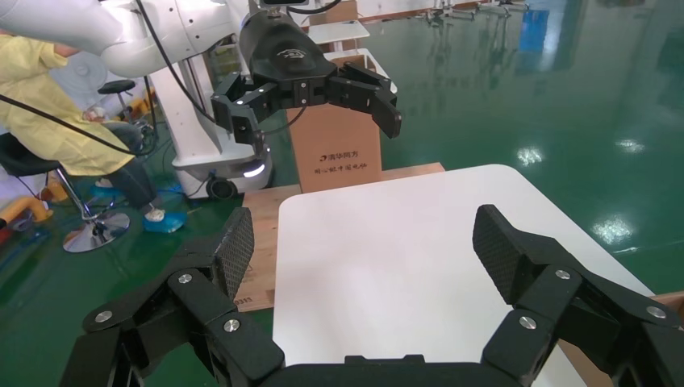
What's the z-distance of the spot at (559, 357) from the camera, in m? 0.457 m
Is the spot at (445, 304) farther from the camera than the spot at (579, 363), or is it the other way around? the spot at (445, 304)
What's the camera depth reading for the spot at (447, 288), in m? 0.570 m
